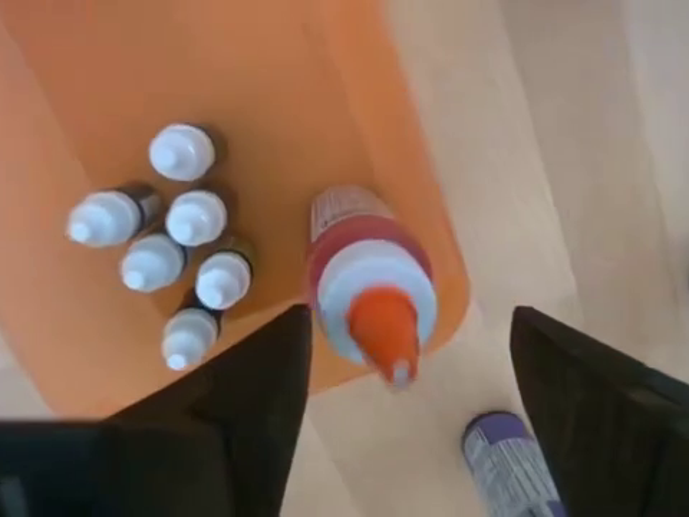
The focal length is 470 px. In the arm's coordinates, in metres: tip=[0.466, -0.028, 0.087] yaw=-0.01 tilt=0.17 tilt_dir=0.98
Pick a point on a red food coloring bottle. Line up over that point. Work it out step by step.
Red food coloring bottle: pixel (362, 280)
Going straight down, the gripper lands at: (378, 255)
Offset right in the picture ~ -0.013 m
Offset up in the picture ~ 0.016 m (as if seen from straight overhead; perspective puts the point's pixel below the landing spot)
Picture right, in the arm's axes = (cos(yaw), sin(yaw)) = (cos(-0.01), sin(-0.01)) = (1.000, -0.010)
Picture up, in the arm's axes = (-sin(yaw), cos(yaw)) = (0.010, 1.000)
Move = offset right * picture right + offset up * picture up = -0.013 * (1.000, -0.010) + 0.016 * (0.010, 1.000) = (-0.013, 0.016) m
Goal = tip + move = (0.466, -0.028) + (-0.013, 0.016) = (0.453, -0.012) m
Distance to move = sqrt((-0.013)**2 + 0.016**2) = 0.021 m
Lined up before moving (within 0.02 m)? 0.021 >= 0.02, so no
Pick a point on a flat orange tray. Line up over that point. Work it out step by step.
Flat orange tray: pixel (85, 99)
Going straight down, the gripper lands at: (378, 255)
Offset right in the picture ~ -0.110 m
Offset up in the picture ~ 0.063 m
Picture right, in the arm's axes = (cos(yaw), sin(yaw)) = (cos(-0.01), sin(-0.01)) = (1.000, -0.010)
Picture up, in the arm's axes = (-sin(yaw), cos(yaw)) = (0.010, 1.000)
Move = offset right * picture right + offset up * picture up = -0.110 * (1.000, -0.010) + 0.063 * (0.010, 1.000) = (-0.109, 0.064) m
Goal = tip + move = (0.466, -0.028) + (-0.109, 0.064) = (0.357, 0.036) m
Distance to move = sqrt((-0.109)**2 + 0.064**2) = 0.126 m
Lined up before moving (within 0.02 m)? 0.126 >= 0.02, so no
